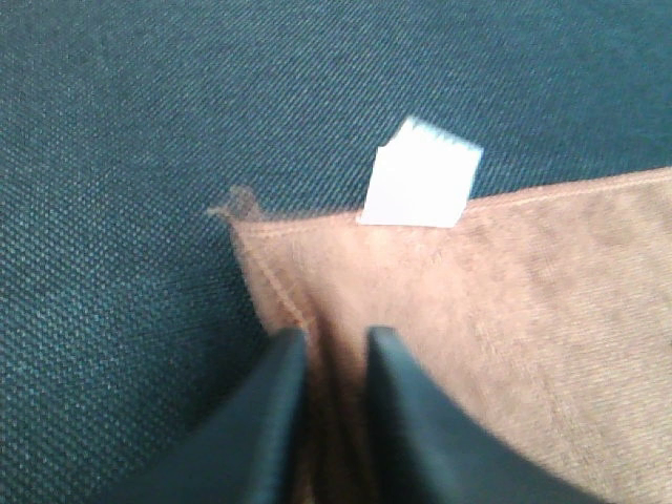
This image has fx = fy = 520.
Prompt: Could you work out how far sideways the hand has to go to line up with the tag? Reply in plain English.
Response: For the fingers to line up with the tag, the hand should shift 3.1 cm right.

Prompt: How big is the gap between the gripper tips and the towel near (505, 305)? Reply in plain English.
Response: The distance from the fingertips to the towel is 6.0 cm.

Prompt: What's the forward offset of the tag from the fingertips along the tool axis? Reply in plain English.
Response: Along the gripper's pointing direction, the tag lies ahead of the fingertips by 7.0 cm.

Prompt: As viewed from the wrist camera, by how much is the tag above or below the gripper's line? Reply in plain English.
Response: In the wrist view, the vertical jog that puts the tool tip in line with the tag is 2.7 cm up.

